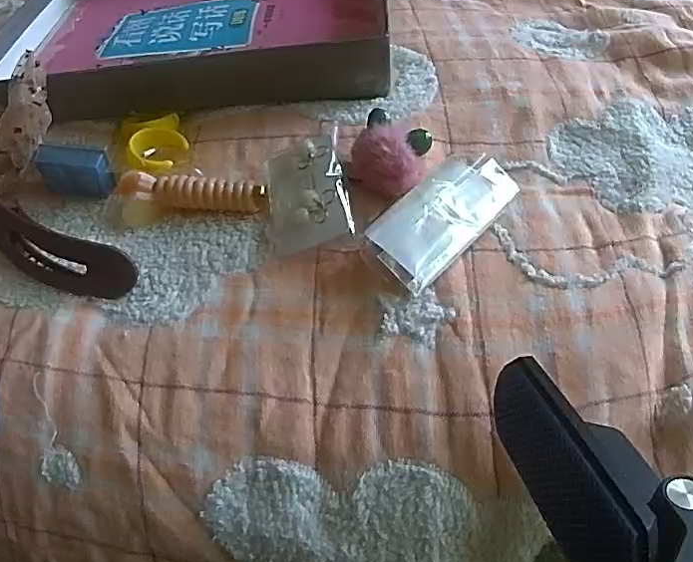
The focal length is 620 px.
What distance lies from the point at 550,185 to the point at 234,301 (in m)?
0.178

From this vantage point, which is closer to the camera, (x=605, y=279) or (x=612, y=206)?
(x=605, y=279)

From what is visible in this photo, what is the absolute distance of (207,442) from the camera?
247mm

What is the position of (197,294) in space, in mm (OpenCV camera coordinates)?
(-70, 7, 287)

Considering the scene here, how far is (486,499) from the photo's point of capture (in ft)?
0.772

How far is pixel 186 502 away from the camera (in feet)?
0.785

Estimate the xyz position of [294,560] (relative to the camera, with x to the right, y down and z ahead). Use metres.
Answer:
(-0.018, 0.118, 0.238)

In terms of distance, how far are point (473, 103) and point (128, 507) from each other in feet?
0.956

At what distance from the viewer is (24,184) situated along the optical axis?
336mm

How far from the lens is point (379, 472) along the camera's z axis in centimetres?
24.2

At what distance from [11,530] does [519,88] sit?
0.377 metres

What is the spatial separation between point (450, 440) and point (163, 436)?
119mm

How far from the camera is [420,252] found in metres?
0.277

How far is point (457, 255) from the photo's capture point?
0.283 metres

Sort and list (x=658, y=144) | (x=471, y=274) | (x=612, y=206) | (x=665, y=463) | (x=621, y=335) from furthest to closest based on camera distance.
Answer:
(x=658, y=144) → (x=612, y=206) → (x=471, y=274) → (x=621, y=335) → (x=665, y=463)

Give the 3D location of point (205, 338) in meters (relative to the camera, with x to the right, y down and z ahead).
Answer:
(-0.063, 0.027, 0.272)

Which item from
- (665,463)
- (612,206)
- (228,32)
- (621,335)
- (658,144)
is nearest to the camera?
(665,463)

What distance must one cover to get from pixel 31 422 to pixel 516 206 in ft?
0.853

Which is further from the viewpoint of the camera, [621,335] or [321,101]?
[321,101]

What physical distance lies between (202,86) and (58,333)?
176mm

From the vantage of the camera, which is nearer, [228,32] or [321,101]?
[321,101]

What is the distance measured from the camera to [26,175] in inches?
12.77

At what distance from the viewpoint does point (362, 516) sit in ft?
0.782
